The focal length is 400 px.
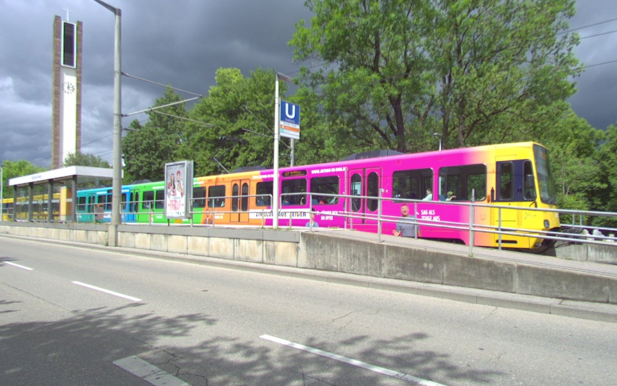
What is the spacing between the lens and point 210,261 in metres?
11.0

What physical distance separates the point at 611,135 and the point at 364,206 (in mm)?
57593

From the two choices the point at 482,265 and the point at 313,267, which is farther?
the point at 313,267

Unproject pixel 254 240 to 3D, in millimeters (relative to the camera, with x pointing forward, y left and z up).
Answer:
(10643, 1442, -1212)

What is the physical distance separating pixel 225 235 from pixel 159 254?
317 centimetres

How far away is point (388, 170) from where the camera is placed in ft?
47.3

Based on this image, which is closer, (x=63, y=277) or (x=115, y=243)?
(x=63, y=277)

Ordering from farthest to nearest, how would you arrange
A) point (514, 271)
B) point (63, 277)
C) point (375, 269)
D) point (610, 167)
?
1. point (610, 167)
2. point (63, 277)
3. point (375, 269)
4. point (514, 271)

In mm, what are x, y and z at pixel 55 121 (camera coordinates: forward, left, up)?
(70623, 44293, 12218)

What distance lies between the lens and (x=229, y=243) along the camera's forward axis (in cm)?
1129

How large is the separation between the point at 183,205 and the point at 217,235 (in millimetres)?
2237

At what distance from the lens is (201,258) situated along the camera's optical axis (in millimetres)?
11728

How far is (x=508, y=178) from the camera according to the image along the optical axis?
1182 cm

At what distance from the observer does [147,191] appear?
26.0 meters

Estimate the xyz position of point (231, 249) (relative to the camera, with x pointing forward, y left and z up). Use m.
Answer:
(11.22, 2.14, -1.52)

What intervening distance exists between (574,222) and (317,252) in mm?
9471

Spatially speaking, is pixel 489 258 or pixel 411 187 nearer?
pixel 489 258

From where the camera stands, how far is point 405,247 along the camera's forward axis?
7825 mm

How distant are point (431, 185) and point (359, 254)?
18.6 ft

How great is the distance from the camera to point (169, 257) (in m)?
12.3

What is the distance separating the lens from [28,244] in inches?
770

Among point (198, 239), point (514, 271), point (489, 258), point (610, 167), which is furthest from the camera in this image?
point (610, 167)

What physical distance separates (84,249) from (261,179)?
8.01 metres
